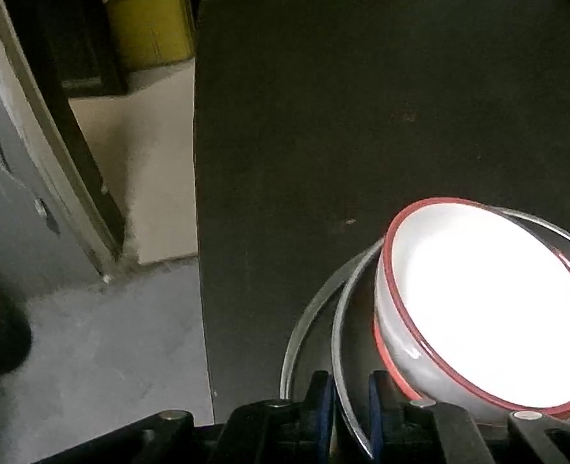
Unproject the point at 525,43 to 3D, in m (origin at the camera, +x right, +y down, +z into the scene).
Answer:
(0.208, -0.173, 0.369)

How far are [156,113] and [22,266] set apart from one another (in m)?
0.68

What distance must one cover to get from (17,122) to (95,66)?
833 mm

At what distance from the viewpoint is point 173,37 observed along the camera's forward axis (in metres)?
1.56

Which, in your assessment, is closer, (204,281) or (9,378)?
(204,281)

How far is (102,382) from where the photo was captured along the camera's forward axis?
0.99 metres

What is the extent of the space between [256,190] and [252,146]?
1.50 inches

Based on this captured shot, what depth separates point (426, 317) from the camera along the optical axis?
0.13 metres

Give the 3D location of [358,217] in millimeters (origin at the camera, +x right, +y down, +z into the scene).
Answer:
(40, -8, 264)

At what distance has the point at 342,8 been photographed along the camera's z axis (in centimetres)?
40.9

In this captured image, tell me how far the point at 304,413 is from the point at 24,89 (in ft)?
2.74

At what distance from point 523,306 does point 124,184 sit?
1.31 metres

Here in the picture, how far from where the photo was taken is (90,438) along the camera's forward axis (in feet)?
2.99

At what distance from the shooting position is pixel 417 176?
0.914 feet

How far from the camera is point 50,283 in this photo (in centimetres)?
112.1

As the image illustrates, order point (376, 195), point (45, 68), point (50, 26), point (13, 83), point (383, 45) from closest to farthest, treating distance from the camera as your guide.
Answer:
1. point (376, 195)
2. point (383, 45)
3. point (13, 83)
4. point (45, 68)
5. point (50, 26)

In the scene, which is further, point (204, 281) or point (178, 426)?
point (204, 281)

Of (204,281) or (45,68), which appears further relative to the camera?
(45,68)

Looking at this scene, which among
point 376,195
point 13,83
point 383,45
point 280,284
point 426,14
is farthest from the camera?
point 13,83

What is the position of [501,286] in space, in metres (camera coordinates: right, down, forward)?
(0.073, 0.018, 0.151)

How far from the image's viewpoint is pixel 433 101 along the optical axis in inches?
12.64

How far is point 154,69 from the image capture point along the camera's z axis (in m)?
1.67
